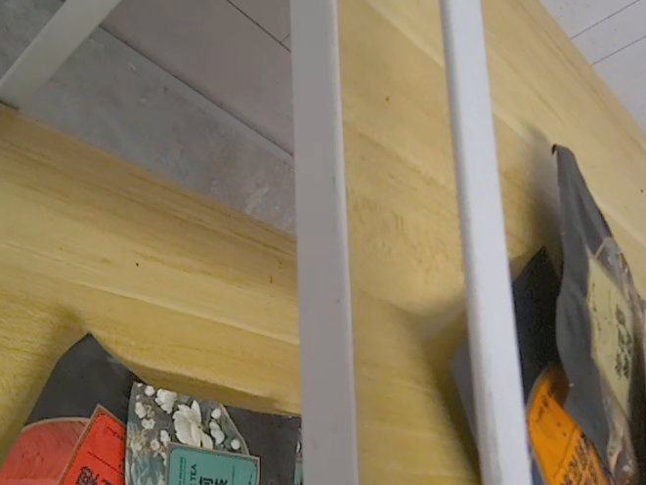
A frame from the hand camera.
Give me the depth of point (385, 21). Use a full sentence.
The camera is separated from point (385, 21) by 13.3 cm.
Give me the depth of point (574, 117). Use a full sentence.
The camera is separated from point (574, 117) by 22.3 cm.
Give me the depth of point (619, 66). Use a full sentence.
The camera is separated from point (619, 66) by 58.0 cm.
Give me the depth of point (162, 128). Use a full sentence.
The camera is separated from point (162, 128) by 53.5 cm.
